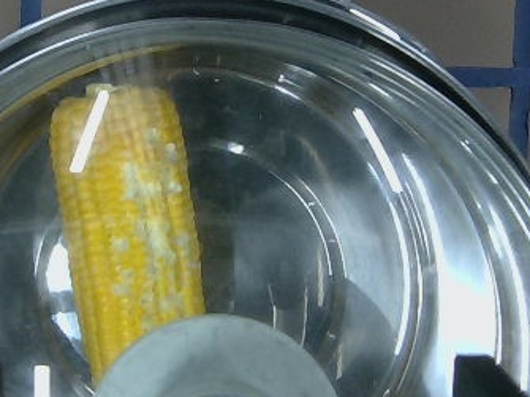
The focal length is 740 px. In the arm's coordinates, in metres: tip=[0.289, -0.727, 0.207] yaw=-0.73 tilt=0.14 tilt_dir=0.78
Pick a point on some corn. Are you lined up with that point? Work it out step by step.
Corn: pixel (121, 163)
Going straight down, the gripper lands at: (215, 344)
Offset right in the picture ≈ -0.027 m
Offset up in the picture ≈ 0.041 m
Picture right, in the arm's axes = (cos(yaw), sin(yaw)) = (cos(-0.73), sin(-0.73)) = (0.745, -0.667)
Picture up, in the arm's axes = (-sin(yaw), cos(yaw)) = (0.667, 0.745)
Move = offset right × picture right + offset up × picture up = -0.027 × (0.745, -0.667) + 0.041 × (0.667, 0.745) = (0.007, 0.049) m
Target = tip + move = (0.289, -0.727) + (0.007, 0.049) = (0.296, -0.678) m
Length of the move = √(0.007² + 0.049²) = 0.049 m
Lined up (within 0.02 m)? 0.049 ≥ 0.02, so no
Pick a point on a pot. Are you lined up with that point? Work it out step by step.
Pot: pixel (377, 242)
Going straight down, the gripper lands at: (215, 344)
Offset right in the picture ≈ 0.075 m
Offset up in the picture ≈ 0.005 m
Picture right, in the arm's axes = (cos(yaw), sin(yaw)) = (cos(-0.73), sin(-0.73)) = (0.745, -0.667)
Picture up, in the arm's axes = (-sin(yaw), cos(yaw)) = (0.667, 0.745)
Move = offset right × picture right + offset up × picture up = 0.075 × (0.745, -0.667) + 0.005 × (0.667, 0.745) = (0.059, -0.046) m
Target = tip + move = (0.289, -0.727) + (0.059, -0.046) = (0.348, -0.773) m
Length of the move = √(0.059² + (-0.046)²) = 0.075 m
Lined up (within 0.02 m)? 0.075 ≥ 0.02, so no
